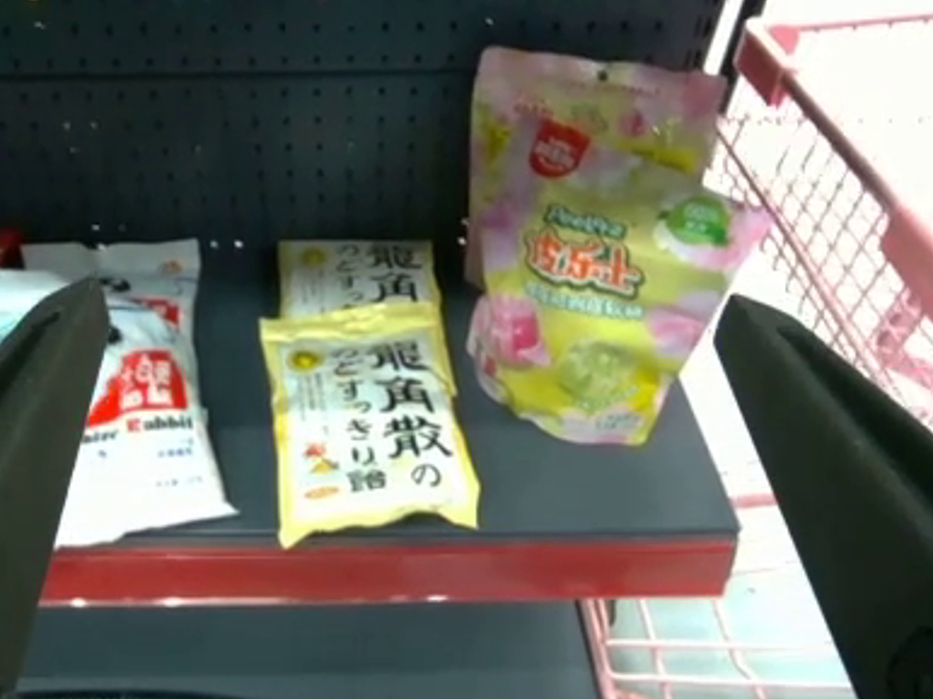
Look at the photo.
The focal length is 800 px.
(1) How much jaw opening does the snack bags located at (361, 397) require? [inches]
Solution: About 4.6 in
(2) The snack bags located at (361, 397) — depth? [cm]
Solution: About 54.3 cm
